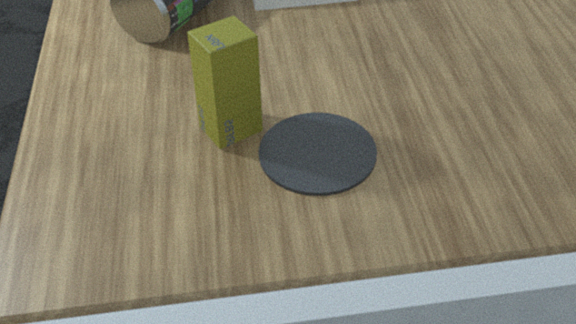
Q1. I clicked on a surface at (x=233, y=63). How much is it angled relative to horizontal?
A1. 90°

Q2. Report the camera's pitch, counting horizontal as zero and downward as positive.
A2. 43°

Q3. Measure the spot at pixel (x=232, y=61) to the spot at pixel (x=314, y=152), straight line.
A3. 11 cm

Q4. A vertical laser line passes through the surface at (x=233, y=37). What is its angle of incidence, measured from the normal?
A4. 0°

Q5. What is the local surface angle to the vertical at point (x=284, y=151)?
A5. 90°

